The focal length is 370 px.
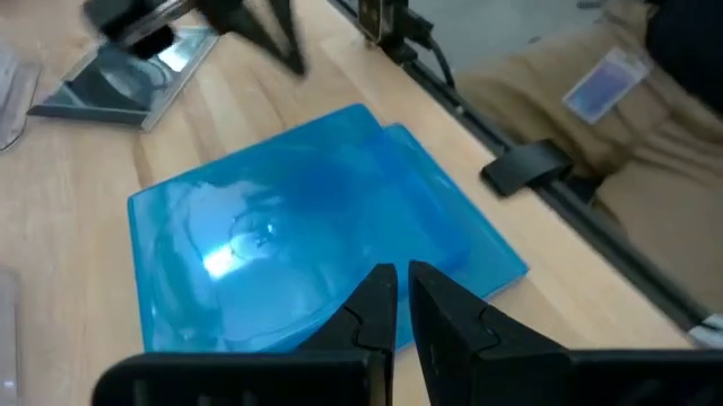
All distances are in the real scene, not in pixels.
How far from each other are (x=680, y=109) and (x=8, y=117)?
781 millimetres

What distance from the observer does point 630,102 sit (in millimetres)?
535

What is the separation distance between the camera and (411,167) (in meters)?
0.226

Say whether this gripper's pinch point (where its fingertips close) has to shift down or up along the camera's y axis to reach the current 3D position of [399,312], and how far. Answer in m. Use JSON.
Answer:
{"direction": "down", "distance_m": 0.035}

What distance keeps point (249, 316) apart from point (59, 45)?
41.9cm

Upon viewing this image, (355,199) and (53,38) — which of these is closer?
(355,199)

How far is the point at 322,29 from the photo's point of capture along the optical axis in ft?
1.188

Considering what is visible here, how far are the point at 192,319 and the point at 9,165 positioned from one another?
0.824 feet

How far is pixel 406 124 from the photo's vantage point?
27.8 centimetres

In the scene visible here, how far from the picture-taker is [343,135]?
0.242 metres

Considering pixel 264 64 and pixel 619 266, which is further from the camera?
pixel 264 64

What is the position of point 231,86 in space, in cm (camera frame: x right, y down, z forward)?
(-11.9, -10.8, 32.5)

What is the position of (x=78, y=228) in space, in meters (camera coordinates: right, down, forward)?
(-0.199, 0.015, 0.252)

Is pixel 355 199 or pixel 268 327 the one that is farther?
pixel 355 199

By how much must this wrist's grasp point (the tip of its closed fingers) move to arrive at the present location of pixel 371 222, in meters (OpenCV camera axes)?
(-0.007, -0.010, 0.093)

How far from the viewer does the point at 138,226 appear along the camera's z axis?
216mm

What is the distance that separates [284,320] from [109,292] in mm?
126

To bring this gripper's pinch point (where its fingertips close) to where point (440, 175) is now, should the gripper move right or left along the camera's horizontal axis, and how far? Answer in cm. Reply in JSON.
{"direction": "right", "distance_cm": 3.7}

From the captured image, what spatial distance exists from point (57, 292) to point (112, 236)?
4.4 centimetres

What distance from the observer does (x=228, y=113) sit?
305 millimetres

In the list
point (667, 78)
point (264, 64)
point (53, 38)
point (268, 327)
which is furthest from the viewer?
point (667, 78)

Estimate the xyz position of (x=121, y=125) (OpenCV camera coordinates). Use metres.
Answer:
(-0.208, -0.069, 0.309)

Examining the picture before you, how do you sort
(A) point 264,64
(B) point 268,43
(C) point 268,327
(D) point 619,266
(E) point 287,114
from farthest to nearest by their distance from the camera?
1. (A) point 264,64
2. (E) point 287,114
3. (B) point 268,43
4. (D) point 619,266
5. (C) point 268,327

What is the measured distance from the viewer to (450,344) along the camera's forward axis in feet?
0.230

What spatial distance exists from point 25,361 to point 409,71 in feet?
1.065

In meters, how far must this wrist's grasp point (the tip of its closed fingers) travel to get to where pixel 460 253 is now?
0.092

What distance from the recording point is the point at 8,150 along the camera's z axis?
0.305 metres
